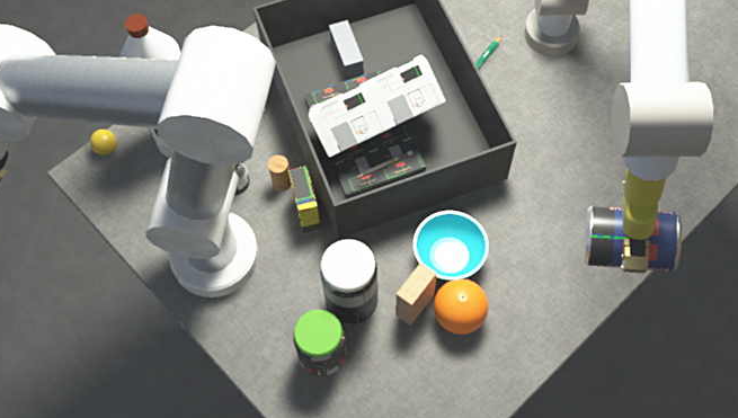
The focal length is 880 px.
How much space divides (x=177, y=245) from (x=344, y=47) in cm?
49.9

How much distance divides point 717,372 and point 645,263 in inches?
56.30

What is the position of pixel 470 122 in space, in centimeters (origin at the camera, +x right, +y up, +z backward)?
(17.4, 14.9, -150.9)

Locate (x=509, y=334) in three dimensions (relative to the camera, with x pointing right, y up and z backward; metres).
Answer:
(0.215, -0.191, -1.344)

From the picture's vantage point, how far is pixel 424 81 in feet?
4.51

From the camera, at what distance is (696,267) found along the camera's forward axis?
7.827 ft

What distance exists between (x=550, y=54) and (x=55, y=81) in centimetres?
87.1

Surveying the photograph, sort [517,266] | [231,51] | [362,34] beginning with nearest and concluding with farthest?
[231,51] → [517,266] → [362,34]

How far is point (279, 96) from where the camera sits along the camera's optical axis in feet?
5.06

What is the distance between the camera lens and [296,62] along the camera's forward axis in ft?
5.15

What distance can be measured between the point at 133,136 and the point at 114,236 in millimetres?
186

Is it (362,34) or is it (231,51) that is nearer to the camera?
(231,51)

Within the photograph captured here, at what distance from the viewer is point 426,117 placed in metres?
1.51

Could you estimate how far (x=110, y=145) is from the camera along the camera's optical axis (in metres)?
1.47

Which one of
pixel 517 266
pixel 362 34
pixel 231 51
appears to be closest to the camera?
pixel 231 51

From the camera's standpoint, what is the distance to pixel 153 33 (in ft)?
4.13

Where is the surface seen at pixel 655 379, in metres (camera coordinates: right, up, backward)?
(0.735, -0.437, -2.253)

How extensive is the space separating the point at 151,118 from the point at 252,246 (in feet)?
1.41

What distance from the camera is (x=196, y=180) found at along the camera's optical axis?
42.37 inches

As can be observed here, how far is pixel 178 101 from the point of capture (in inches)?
36.02

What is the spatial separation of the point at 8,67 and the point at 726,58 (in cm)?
118.4
